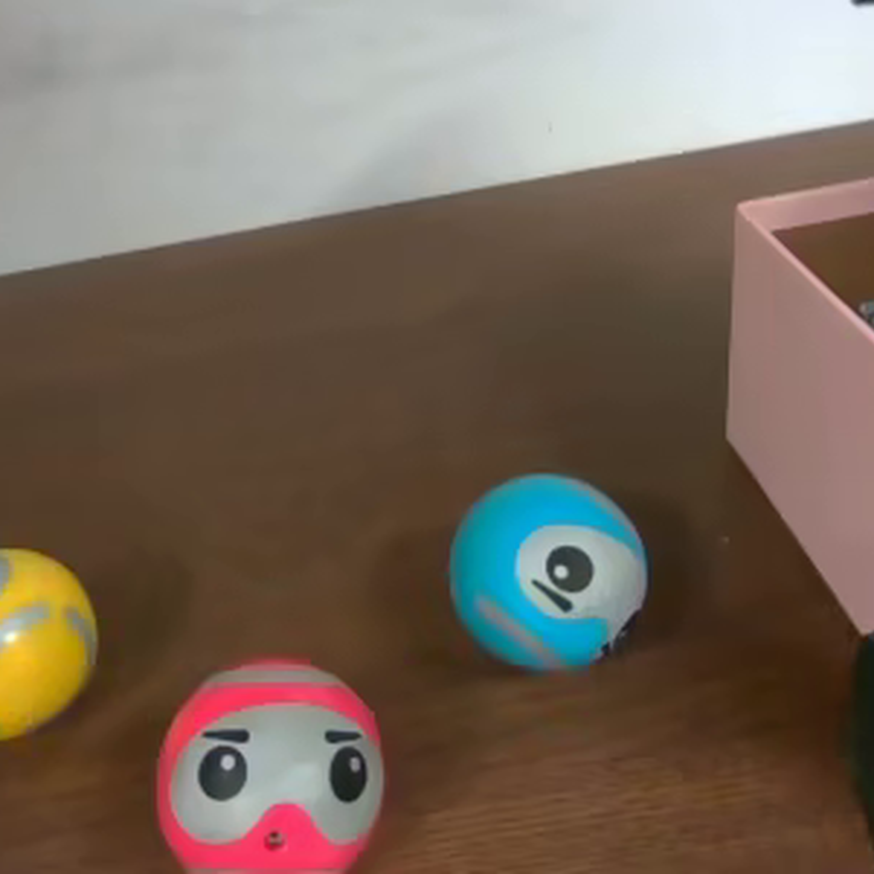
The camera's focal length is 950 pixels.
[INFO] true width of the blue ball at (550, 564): 5.5 cm
